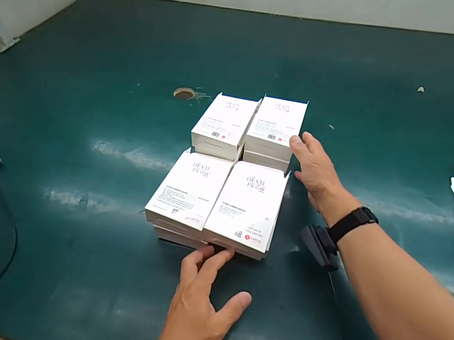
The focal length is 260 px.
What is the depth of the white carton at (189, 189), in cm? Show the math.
Opposite edges: (201, 153), (170, 230)
Physical size: about 14.1 cm
Apparent size = sqrt((201 - 170)^2 + (230 - 153)^2) = 83 px
Distance = focal length * physical size / apparent size = 260 * 14.1 / 83 = 44.2 cm
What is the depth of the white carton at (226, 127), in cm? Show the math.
Opposite edges: (234, 97), (208, 155)
Physical size: about 13.4 cm
Apparent size = sqrt((234 - 208)^2 + (155 - 97)^2) = 64 px
Distance = focal length * physical size / apparent size = 260 * 13.4 / 64 = 54.4 cm
